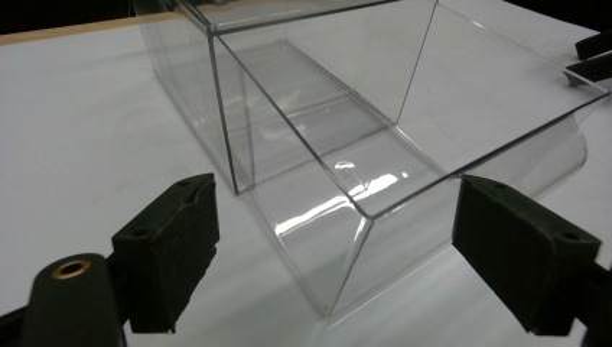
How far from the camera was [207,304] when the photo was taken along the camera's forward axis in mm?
164

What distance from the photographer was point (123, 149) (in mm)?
238

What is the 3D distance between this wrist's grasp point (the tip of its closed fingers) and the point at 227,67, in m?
0.080

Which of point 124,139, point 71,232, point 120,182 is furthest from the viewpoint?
point 124,139

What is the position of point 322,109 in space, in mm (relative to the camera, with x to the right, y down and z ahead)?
(15, -59, 286)

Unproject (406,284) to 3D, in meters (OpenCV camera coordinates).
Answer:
(0.057, 0.063, 0.177)

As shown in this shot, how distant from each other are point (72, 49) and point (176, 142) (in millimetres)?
205

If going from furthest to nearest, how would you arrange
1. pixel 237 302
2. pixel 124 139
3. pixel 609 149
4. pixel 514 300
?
pixel 609 149 > pixel 124 139 > pixel 237 302 > pixel 514 300

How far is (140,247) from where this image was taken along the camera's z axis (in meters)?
0.065

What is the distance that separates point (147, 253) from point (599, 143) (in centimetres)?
36.4

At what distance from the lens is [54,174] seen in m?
0.217

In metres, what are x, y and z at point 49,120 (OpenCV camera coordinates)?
(-0.210, -0.044, 0.255)

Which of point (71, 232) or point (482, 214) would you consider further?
point (71, 232)

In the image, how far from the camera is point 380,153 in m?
0.251

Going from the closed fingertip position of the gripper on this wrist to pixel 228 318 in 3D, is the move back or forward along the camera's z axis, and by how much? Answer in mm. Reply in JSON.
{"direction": "forward", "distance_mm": 46}

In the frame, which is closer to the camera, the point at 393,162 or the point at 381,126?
the point at 393,162

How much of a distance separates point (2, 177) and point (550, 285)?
299mm

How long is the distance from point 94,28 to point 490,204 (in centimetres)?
46.5

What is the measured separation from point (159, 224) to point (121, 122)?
23.1 centimetres

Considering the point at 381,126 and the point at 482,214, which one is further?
the point at 381,126

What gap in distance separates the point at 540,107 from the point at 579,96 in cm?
2.1

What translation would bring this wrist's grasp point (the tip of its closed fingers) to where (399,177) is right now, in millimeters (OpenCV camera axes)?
(60, -5, 122)

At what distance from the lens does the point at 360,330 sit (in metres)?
0.159

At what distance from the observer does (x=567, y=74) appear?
0.173 m

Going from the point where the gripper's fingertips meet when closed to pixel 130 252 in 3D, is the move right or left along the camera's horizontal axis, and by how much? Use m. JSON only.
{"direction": "left", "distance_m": 0.046}

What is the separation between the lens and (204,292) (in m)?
0.168

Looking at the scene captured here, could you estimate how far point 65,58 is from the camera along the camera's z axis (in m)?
0.322
